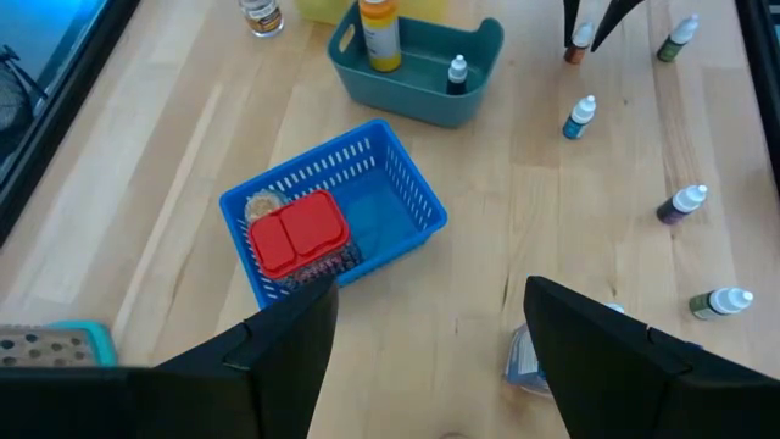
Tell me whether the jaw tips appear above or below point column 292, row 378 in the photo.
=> above
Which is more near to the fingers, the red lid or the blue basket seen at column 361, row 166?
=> the red lid
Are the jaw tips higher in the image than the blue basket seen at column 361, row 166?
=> no
